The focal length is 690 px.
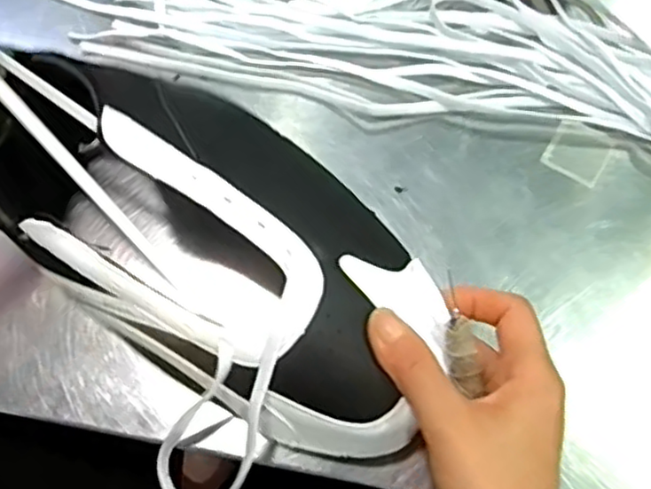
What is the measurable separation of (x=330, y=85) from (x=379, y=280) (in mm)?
151

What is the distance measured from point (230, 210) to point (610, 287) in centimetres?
22.3

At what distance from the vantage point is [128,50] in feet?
1.41

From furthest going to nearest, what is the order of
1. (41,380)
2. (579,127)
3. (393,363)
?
(579,127) → (41,380) → (393,363)

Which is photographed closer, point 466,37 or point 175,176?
point 175,176

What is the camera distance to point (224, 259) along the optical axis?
392mm

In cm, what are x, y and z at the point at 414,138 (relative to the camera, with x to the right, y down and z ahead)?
(5.3, -6.4, 41.5)

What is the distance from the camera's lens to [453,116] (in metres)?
0.42

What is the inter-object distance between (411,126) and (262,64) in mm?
101

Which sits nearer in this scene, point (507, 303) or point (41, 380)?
point (507, 303)

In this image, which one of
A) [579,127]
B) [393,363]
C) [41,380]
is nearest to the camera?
[393,363]

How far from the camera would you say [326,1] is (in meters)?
0.45

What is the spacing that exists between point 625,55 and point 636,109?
4.0 centimetres

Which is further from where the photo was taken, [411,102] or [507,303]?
[411,102]

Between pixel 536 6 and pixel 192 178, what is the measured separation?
26.6 cm

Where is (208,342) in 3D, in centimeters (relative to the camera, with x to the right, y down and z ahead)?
(-5.4, 4.5, 31.5)

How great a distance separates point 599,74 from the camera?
0.42 m

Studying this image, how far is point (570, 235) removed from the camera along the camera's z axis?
0.40m

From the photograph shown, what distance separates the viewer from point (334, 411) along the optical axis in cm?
30.8

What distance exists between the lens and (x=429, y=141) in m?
0.41

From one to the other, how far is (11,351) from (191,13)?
9.18 inches

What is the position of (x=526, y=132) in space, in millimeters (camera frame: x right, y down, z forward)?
(120, -67, 416)

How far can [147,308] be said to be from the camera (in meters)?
0.31
